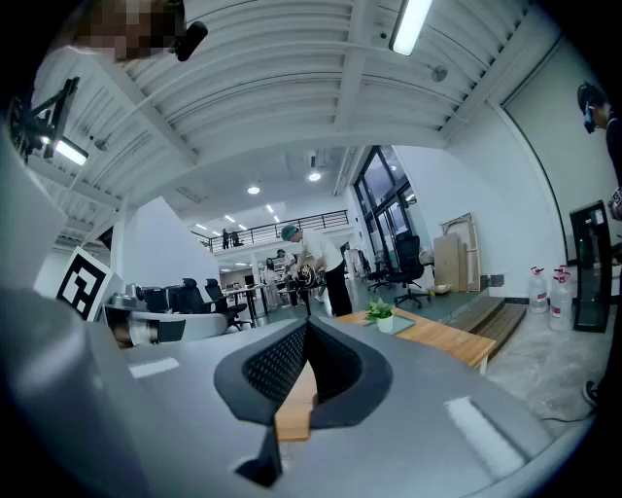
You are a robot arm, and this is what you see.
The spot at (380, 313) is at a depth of 0.751 m.
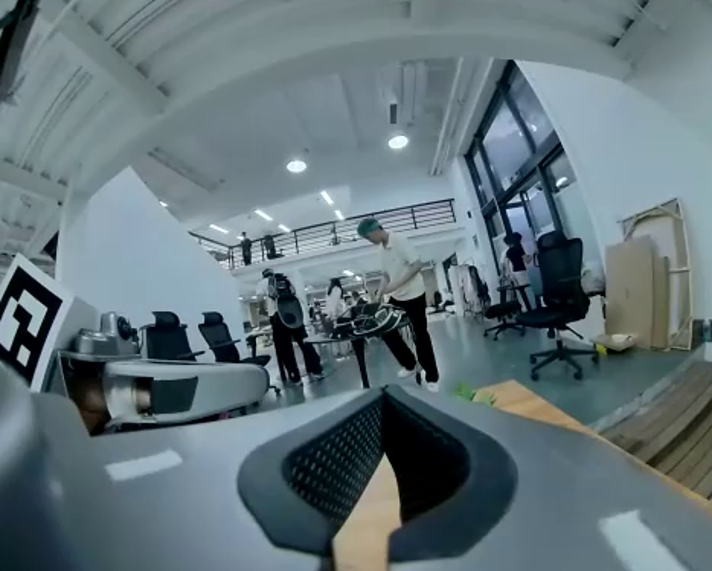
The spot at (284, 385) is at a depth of 3.075 m.
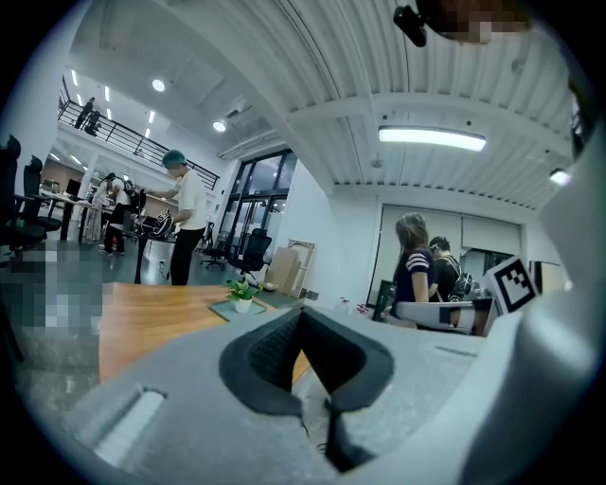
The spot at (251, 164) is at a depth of 5.592 m.
